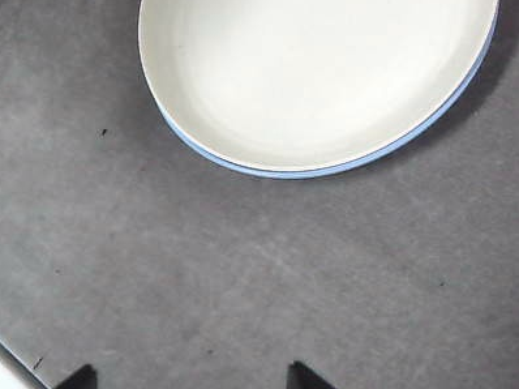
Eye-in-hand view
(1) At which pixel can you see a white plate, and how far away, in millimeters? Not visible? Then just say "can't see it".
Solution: (322,41), 349 millimeters
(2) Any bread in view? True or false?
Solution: false
